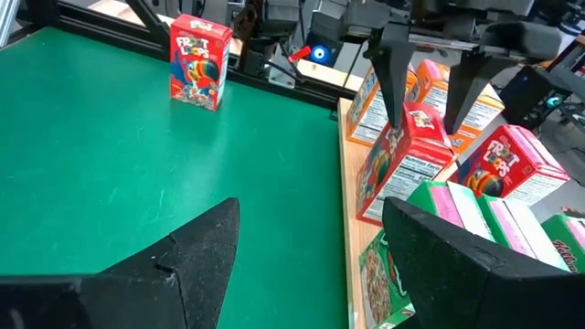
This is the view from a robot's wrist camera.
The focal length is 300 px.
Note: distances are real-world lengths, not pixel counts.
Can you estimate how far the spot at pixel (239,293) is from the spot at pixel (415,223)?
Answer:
Roughly 25 cm
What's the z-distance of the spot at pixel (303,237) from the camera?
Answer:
Roughly 35 cm
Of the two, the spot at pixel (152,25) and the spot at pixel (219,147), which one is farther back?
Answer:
The spot at pixel (152,25)
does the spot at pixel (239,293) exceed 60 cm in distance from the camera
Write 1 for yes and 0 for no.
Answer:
0
